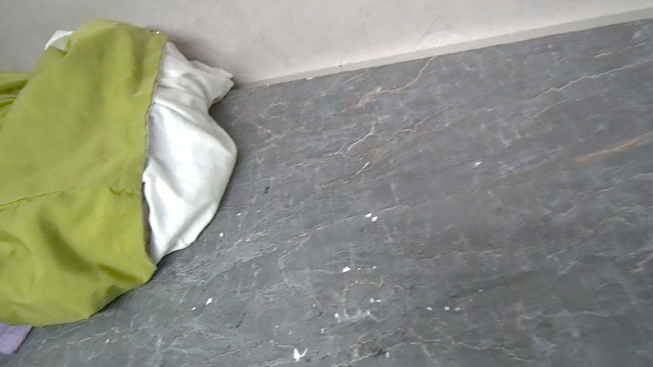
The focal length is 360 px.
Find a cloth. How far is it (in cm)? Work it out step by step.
Position in the image: (24, 243)
Edges: (15, 324), (29, 73)
Apparent span = sqrt((29 - 15)**2 + (324 - 73)**2) = 251 px
Real span ~ 23.8 cm
Depth = focal length * real span / apparent span = 360 * 23.8 / 251 = 34.1 cm
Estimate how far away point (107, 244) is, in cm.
33.2
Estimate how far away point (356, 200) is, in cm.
34.8
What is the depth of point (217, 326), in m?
0.320
